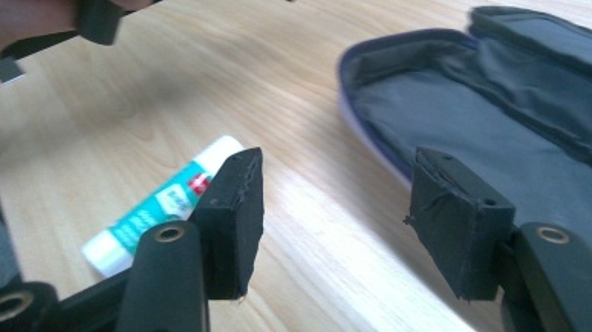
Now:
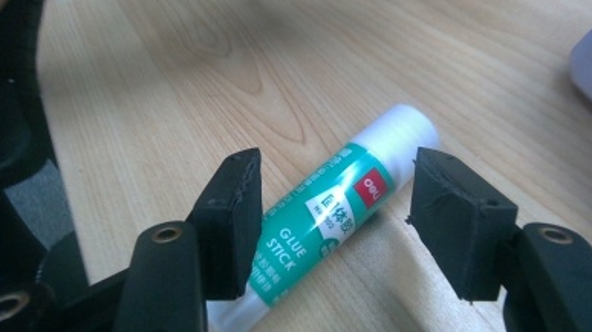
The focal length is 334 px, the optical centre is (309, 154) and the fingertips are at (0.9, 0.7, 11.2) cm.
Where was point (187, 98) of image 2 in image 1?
[100, 148]
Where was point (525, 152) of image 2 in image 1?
[316, 159]
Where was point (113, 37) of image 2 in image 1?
[46, 110]
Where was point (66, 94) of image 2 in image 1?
[7, 154]
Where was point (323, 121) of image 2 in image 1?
[191, 152]
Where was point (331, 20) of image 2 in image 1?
[206, 86]
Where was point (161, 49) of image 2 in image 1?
[83, 116]
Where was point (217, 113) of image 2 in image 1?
[121, 156]
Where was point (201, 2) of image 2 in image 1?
[115, 80]
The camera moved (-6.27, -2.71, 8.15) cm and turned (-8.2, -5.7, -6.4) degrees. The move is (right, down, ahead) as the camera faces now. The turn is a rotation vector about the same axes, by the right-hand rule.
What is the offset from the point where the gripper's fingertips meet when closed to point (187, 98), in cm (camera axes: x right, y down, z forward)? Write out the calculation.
Match in image 1: (100, 148)
Lens distortion: small
With the camera's turn undone = (100, 148) rotated by (8.2, 5.7, 6.4) degrees = (145, 81)
Parallax in x = 145 - 187 = -42 px
Pixels from centre = 145 - 309 = -164 px
Depth = (focal length * move right - pixels from centre * move ahead) / parallax = (334 * (-6.27) - (-164) * 8.15) / (-42) = (-2094.18 - (-1336.6)) / (-42) = -757.58 / (-42) = 18.0 cm
Right of the camera = (x - centre x) * depth / focal length = (187 - 309) * 18.0 / 334 = -6.6 cm
Down from the camera = (y - centre y) * depth / focal length = (98 - 154) * 18.0 / 334 = -3.0 cm
Offset = (right, down, depth) - fingertips = (-6.6, -3.0, 18.0) - (0.9, 0.7, 11.2) = (-7.5, -3.7, 6.8) cm
Between the fingers? no
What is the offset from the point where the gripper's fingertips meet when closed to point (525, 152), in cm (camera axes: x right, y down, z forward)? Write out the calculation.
Match in image 1: (316, 159)
Lens distortion: small
With the camera's turn undone = (316, 159) rotated by (8.2, 5.7, 6.4) degrees = (352, 114)
Parallax in x = 352 - 525 = -173 px
Pixels from centre = 352 - 309 = 43 px
Depth = (focal length * move right - pixels from centre * move ahead) / parallax = (334 * (-6.27) - 43 * 8.15) / (-173) = (-2094.18 - 350.45) / (-173) = -2444.63 / (-173) = 14.1 cm
Right of the camera = (x - centre x) * depth / focal length = (525 - 309) * 14.1 / 334 = 9.1 cm
Down from the camera = (y - centre y) * depth / focal length = (152 - 154) * 14.1 / 334 = -0.1 cm
Offset = (right, down, depth) - fingertips = (9.1, -0.1, 14.1) - (0.9, 0.7, 11.2) = (8.2, -0.8, 2.9) cm
Between the fingers? no
